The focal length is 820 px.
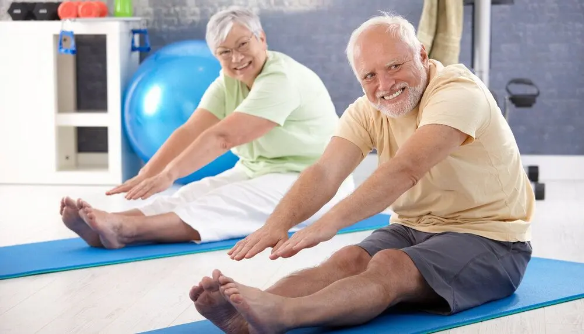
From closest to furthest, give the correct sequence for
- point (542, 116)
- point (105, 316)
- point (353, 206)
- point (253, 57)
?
point (353, 206) < point (105, 316) < point (253, 57) < point (542, 116)

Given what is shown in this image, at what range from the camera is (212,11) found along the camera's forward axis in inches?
223

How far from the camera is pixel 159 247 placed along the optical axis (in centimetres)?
323

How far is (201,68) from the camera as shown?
16.1ft

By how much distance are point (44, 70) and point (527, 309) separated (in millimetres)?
3883

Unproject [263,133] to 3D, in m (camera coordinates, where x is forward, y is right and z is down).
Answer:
(3.30, -0.11, -0.14)

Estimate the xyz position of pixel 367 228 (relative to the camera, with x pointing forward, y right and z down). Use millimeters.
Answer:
(3645, 337, 274)

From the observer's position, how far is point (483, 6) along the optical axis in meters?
4.64

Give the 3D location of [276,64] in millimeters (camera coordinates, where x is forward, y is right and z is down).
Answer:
(3400, -64, -426)

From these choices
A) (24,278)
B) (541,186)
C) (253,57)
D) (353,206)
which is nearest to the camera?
(353,206)

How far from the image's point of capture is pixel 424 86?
7.23ft

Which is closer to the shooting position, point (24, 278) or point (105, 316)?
point (105, 316)

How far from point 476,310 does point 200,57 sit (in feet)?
10.3

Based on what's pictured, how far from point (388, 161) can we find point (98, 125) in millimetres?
3598

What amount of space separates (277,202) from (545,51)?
2.71 m

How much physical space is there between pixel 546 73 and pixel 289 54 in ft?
5.61

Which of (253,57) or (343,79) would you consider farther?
(343,79)

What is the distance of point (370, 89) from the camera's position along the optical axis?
7.18ft

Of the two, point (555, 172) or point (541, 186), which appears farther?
point (555, 172)

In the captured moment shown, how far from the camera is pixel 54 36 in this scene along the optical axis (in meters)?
5.29

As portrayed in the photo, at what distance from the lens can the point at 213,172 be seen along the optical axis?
4.98 meters

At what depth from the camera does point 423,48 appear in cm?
223

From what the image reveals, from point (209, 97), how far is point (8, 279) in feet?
3.98
